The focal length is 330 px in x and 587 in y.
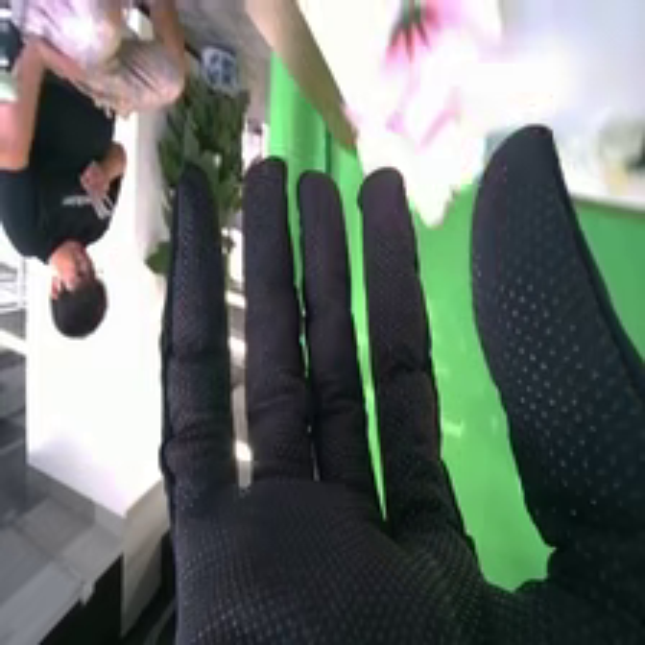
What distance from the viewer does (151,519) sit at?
9.754 feet

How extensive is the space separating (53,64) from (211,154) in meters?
1.267

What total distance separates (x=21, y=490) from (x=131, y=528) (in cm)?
107.1

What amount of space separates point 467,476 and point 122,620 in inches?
118.02

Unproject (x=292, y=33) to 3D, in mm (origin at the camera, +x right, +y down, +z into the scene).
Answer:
(-18, -88, 176)

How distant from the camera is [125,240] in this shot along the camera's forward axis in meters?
2.544

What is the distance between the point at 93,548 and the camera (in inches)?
104.54

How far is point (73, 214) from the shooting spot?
1415 mm

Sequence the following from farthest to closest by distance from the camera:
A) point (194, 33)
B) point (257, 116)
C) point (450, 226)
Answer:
point (257, 116) > point (194, 33) > point (450, 226)

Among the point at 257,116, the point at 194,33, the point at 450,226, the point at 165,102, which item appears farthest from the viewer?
the point at 257,116

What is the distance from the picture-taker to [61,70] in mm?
1267

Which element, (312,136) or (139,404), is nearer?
(312,136)

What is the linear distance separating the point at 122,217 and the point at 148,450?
1.151 m

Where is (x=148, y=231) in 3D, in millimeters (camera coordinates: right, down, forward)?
(-1441, -406, 2630)

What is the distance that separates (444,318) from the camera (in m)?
1.159

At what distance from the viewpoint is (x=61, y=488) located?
285.9 cm

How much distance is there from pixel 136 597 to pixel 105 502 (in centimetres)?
57.9

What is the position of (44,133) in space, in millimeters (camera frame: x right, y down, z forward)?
(-1157, -432, 1328)

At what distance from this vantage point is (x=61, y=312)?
1.319 metres

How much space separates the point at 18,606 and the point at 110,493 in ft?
2.121

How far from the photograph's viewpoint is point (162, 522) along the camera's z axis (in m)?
3.111

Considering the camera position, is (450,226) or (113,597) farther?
(113,597)
